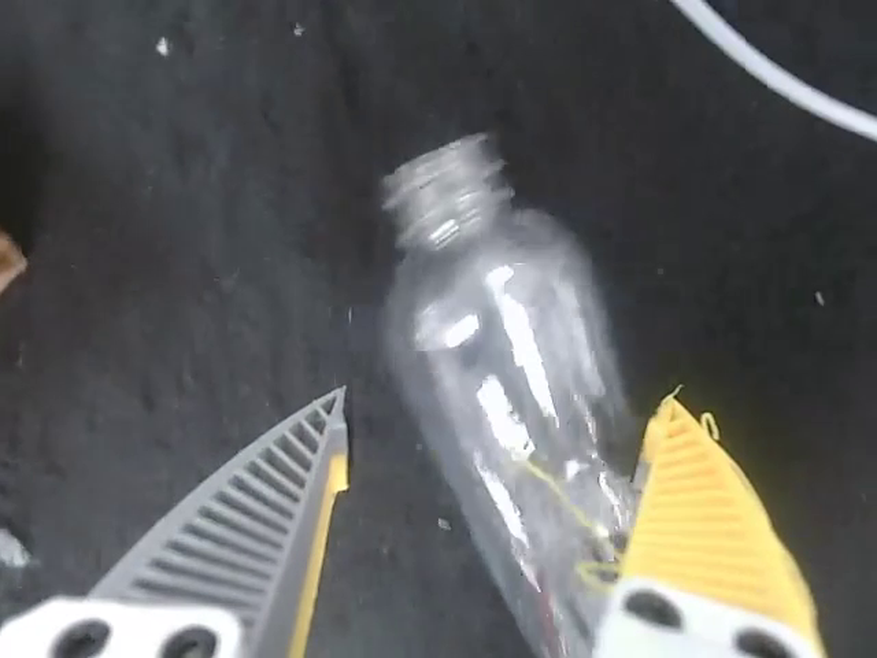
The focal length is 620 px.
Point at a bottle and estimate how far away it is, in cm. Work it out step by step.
Location: (461, 291)
Endpoints: (423, 430), (615, 366)
Size in the image = √((615 − 423)² + (430 − 366)²) = 202 px
Actual size ≈ 4.8 cm
Distance = focal length × actual size / size in the image = 620 × 4.8 / 202 = 14.7 cm
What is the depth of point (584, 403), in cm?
14.3
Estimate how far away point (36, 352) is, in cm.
14.7
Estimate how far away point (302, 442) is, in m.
0.108
